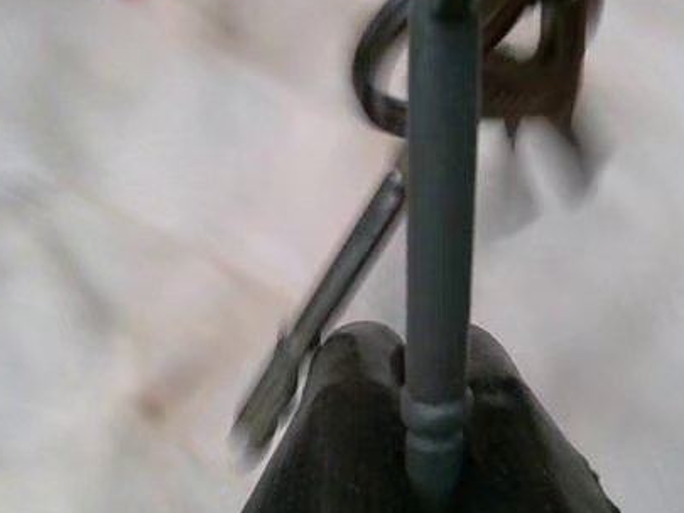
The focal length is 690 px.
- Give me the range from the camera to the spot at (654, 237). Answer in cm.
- 76 cm
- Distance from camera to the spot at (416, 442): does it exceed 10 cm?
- No
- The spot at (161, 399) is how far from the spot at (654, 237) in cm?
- 71 cm
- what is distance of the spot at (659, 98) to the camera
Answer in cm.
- 81 cm
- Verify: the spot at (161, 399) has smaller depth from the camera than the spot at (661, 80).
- No
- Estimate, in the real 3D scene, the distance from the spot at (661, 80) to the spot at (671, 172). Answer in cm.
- 13 cm
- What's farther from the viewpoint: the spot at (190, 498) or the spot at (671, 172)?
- The spot at (190, 498)
